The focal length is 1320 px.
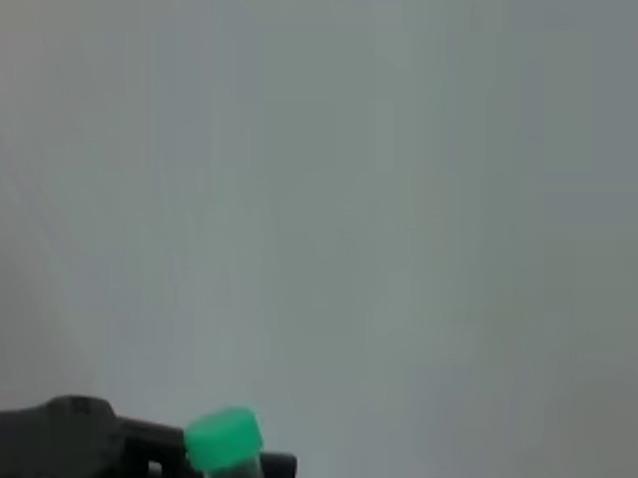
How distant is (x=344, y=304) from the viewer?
0.601 metres

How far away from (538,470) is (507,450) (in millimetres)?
17

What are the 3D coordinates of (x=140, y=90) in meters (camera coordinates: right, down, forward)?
(-0.091, -0.076, 0.690)

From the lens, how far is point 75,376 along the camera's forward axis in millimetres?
807

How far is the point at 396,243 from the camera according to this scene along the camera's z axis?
566 millimetres

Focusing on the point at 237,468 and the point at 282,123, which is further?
the point at 282,123

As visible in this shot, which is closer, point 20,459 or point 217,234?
point 20,459

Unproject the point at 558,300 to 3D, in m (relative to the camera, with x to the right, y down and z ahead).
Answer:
(0.092, 0.023, 0.502)

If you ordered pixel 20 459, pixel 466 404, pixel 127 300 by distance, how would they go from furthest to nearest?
pixel 127 300 > pixel 466 404 > pixel 20 459

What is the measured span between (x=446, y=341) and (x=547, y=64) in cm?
13.2

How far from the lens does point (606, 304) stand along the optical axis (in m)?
0.485

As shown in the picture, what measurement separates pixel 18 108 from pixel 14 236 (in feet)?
0.274

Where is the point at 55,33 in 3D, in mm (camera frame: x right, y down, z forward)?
(-142, -112, 741)

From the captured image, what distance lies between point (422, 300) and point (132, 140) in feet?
0.711

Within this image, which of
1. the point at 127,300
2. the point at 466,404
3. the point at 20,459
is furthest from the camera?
the point at 127,300

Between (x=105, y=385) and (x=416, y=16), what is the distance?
0.345 metres

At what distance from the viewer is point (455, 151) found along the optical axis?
528mm

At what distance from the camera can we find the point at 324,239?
23.72 inches

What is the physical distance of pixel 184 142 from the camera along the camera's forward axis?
0.670m

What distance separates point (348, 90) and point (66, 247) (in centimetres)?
27.2

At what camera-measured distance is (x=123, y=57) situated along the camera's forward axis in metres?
0.695

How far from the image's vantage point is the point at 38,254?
2.650ft
